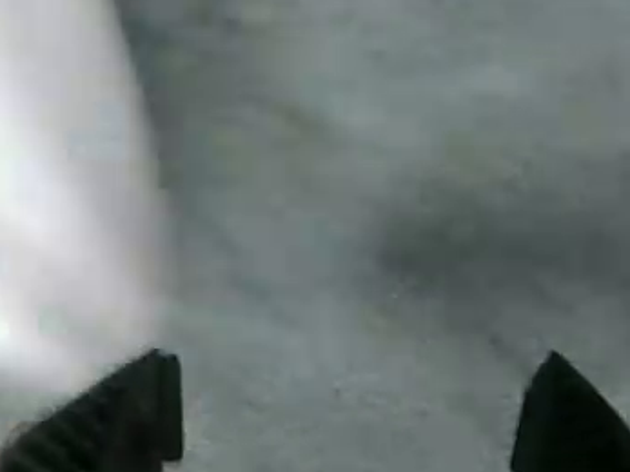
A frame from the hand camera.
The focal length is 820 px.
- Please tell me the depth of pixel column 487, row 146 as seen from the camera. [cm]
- It's about 13.5 cm away.
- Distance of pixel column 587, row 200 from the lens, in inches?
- Depth: 5.5 in.
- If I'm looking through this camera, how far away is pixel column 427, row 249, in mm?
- Somewhere near 146 mm.
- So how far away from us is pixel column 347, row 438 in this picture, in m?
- The camera is 0.174 m from pixel column 347, row 438.
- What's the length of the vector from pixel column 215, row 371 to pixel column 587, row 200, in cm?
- Close to 7.7 cm.
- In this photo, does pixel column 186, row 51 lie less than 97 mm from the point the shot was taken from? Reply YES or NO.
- NO
